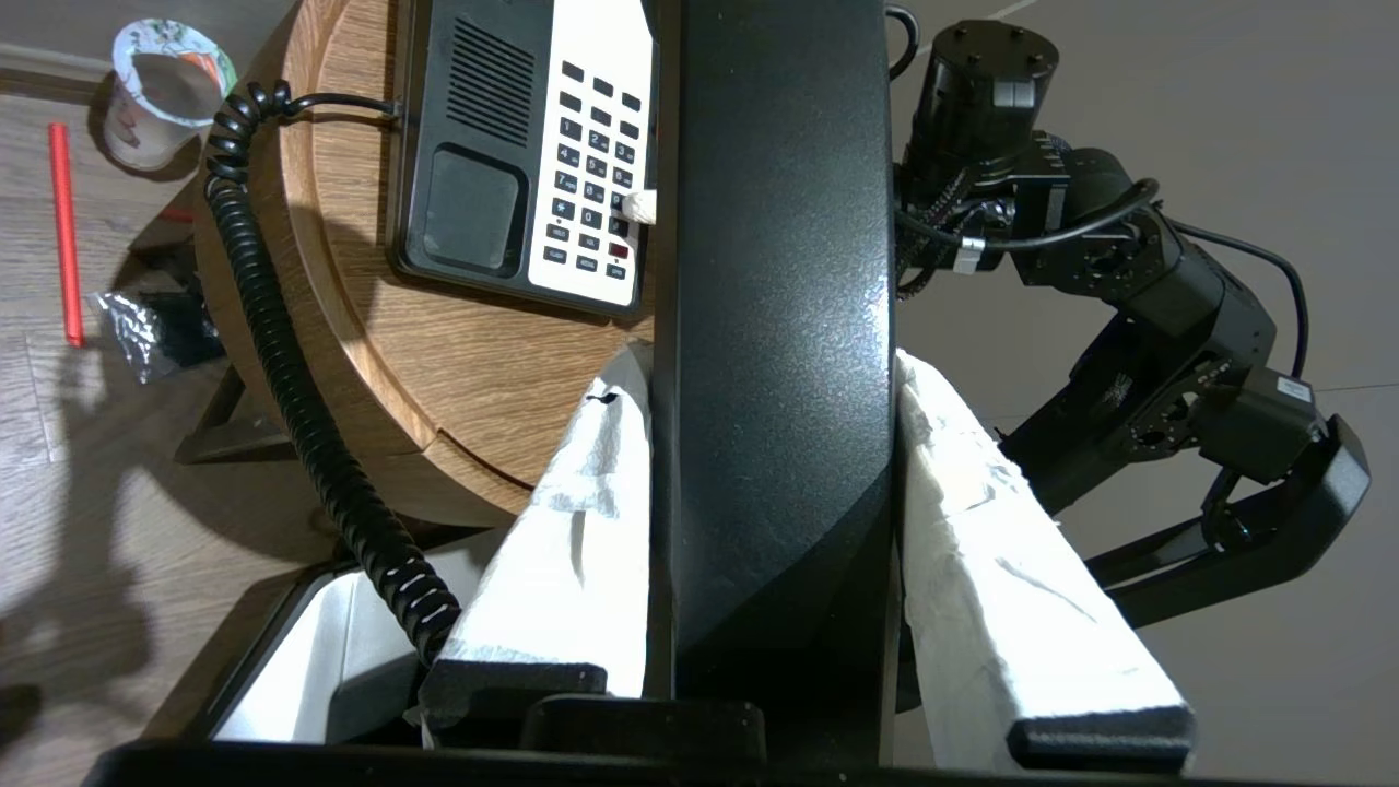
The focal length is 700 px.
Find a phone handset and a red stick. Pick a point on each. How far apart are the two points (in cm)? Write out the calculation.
Phone handset: pixel (776, 219), depth ≈ 9.7 cm
Red stick: pixel (67, 230), depth ≈ 72.3 cm
Offset in the image plane ≈ 70.6 cm
Depth offset = 72.3 - 9.7 = 62.6 cm
Total distance = sqrt(offset in the image plane^2 + depth offset^2) = sqrt(70.6^2 + 62.6^2) = 94.4 cm
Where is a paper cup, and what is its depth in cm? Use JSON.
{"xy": [169, 87], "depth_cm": 65.3}
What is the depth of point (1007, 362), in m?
0.931
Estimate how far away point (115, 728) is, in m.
0.709
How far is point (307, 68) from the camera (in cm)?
34.3
